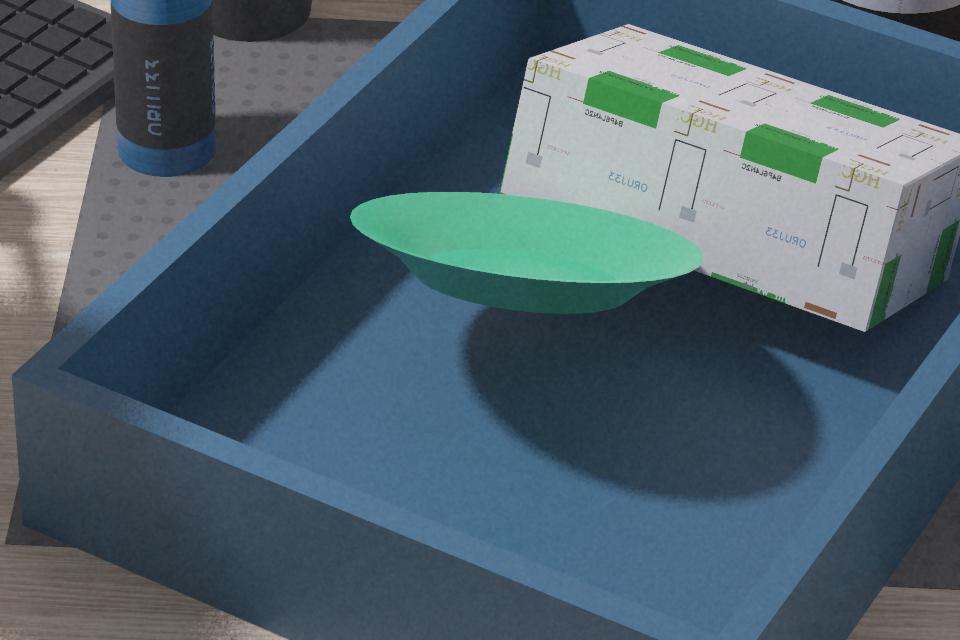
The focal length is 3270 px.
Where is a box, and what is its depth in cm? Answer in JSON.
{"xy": [744, 170], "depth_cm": 132.4}
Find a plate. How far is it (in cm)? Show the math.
Pixel: (525, 249)
Edges: (363, 233), (684, 273)
Size in pixels = √((684 - 363)² + (273 - 233)²) = 323 px
Real size ≈ 12.5 cm
Depth = focal length · real size / size in pixels = 3270 · 12.5 / 323 = 126.5 cm
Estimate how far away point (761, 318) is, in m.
1.377
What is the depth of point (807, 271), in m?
1.322
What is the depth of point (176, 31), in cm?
140.3
